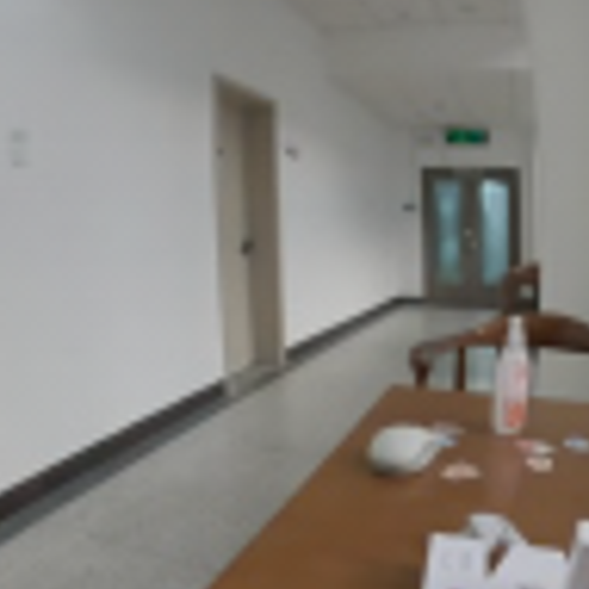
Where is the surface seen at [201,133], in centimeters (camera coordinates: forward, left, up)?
(323.6, 56.9, 101.6)

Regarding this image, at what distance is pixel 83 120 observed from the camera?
2.307 metres

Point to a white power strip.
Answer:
[449, 579]

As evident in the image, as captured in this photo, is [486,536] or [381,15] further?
[381,15]

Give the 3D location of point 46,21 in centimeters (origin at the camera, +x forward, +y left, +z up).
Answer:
(201.3, 109.4, 128.1)

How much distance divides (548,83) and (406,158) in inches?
230.27

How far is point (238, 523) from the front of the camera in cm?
176.5

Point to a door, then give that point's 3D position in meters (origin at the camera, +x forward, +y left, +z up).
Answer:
(244, 232), at (4.107, 0.374, 0.481)

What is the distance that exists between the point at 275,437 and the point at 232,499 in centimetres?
68.7

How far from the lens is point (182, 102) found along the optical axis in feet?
9.980

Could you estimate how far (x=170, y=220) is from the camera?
9.695 feet

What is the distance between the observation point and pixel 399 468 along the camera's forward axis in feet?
1.792

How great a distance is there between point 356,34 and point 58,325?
175.67 inches

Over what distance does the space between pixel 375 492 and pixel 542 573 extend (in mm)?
232

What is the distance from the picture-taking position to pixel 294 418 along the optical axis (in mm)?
2924

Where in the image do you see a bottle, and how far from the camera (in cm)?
[517,368], 64.1 cm

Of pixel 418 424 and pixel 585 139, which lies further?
pixel 585 139

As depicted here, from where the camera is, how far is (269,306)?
416.2 centimetres

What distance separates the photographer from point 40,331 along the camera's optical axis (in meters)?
2.078

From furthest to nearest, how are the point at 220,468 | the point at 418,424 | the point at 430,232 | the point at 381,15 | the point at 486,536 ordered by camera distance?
the point at 430,232 > the point at 381,15 > the point at 220,468 > the point at 418,424 > the point at 486,536

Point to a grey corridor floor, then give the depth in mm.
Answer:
[96,536], 1681 mm
